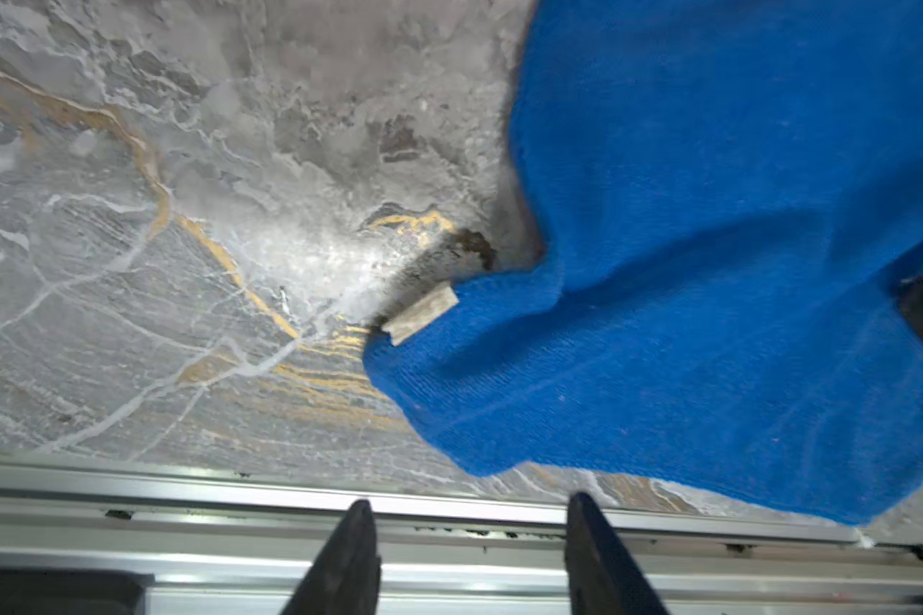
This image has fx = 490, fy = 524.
Is the blue towel at x=853, y=50 sitting left or right of the fingertips? Reply in plain English.

I'd say right.

Need depth of the blue towel at x=853, y=50 from the camera. In metres, please. Reply in plain English.

It's roughly 0.147 metres from the lens.

Relative to the claw's center line in the wrist camera, how far up or down is the blue towel at x=853, y=50 in metres? Reply in plain English.

A correction of 0.071 metres up.

